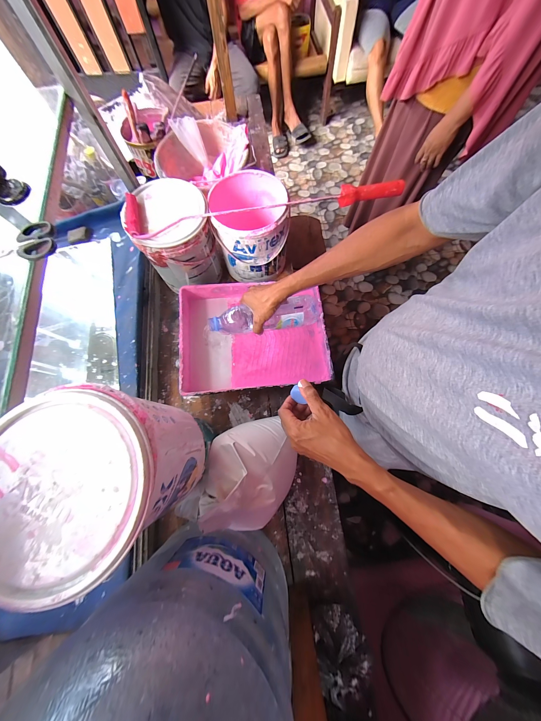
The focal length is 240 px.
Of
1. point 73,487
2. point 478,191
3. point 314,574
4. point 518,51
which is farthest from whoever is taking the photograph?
point 518,51

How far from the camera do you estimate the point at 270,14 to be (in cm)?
149.3

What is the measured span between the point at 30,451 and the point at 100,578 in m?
0.132

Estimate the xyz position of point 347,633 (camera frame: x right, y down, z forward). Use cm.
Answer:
(14.1, 49.8, 42.9)

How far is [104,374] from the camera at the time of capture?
1.915ft

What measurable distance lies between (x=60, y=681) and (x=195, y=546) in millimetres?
189

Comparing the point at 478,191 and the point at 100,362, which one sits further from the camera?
the point at 100,362

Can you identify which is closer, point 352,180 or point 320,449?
point 320,449

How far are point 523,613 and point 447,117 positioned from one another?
1.117 meters

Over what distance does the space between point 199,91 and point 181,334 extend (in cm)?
206.8

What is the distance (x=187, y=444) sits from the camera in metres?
0.334

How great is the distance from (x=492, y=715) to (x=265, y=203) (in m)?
1.028

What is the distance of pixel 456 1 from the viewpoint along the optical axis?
60.2 cm

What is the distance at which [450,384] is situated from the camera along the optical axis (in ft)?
0.740

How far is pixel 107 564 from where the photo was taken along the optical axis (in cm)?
20.0

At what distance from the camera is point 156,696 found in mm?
172

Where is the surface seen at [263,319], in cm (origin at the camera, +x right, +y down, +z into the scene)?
(-1.4, -8.3, 47.4)

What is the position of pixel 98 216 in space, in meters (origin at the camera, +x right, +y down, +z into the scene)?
(-0.516, -0.430, 0.703)

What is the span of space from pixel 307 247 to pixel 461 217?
95.8 centimetres

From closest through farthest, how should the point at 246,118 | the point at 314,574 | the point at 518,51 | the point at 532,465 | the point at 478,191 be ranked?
the point at 532,465, the point at 478,191, the point at 314,574, the point at 518,51, the point at 246,118

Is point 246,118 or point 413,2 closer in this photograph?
point 246,118

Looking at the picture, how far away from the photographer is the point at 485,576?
23.4cm

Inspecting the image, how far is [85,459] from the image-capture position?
223 mm
